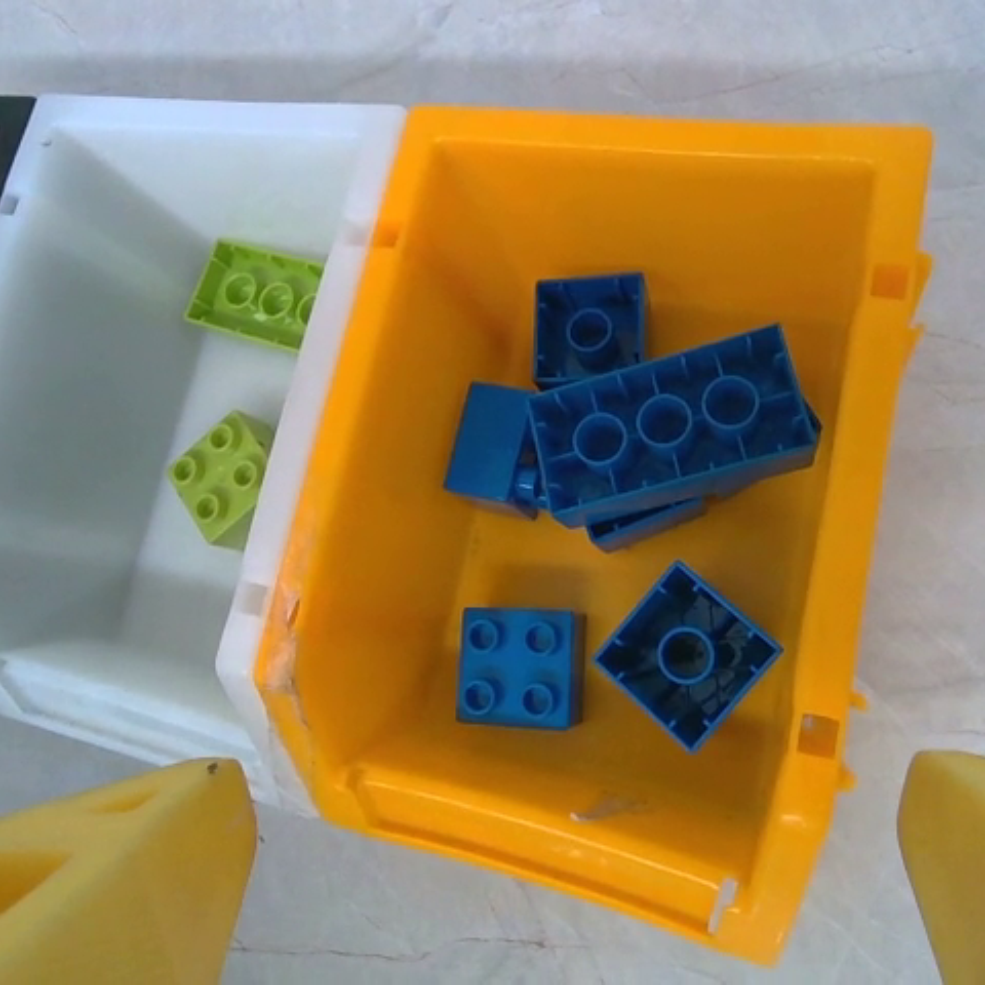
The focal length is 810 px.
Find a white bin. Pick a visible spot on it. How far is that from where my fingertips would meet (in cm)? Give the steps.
Where the fingertips would meet: pixel (573, 799), depth ≈ 9.3 cm
White bin: pixel (74, 596), depth ≈ 26.0 cm
Ahead = object depth - fingertip depth = 26.0 - 9.3 = 16.7 cm
Right of the fingertips ≈ -16.0 cm
Down from the fingertips ≈ -0.2 cm
Distance = sqrt(ahead^2 + right^2 + down^2) = sqrt(16.7^2 + (-16.0)^2 + (-0.2)^2) = 23.1 cm
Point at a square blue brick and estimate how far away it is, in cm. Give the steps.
Position in the image: (592, 319)
Edge pixels: (536, 331), (643, 331)
Size in the image = 643 - 536 = 107 px
Real size ≈ 3.1 cm
Distance from the camera = focal length * real size / size in the image = 810 * 3.1 / 107 = 23.5 cm
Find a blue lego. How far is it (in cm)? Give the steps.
Position in the image: (686, 655)
Edge pixels: (634, 612), (738, 701)
Size in the image = sqrt((738 - 634)^2 + (701 - 612)^2) = 137 px
Real size ≈ 3.1 cm
Distance from the camera = focal length * real size / size in the image = 810 * 3.1 / 137 = 18.3 cm
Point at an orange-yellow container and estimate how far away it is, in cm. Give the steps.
Position in the image: (750, 224)
Edge pixels: (512, 872), (714, 123)
Size in the image = sqrt((714 - 512)^2 + (872 - 123)^2) = 776 px
Real size ≈ 17.8 cm
Distance from the camera = focal length * real size / size in the image = 810 * 17.8 / 776 = 18.6 cm
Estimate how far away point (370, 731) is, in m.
0.21
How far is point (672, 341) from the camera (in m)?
0.24
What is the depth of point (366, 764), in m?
0.20
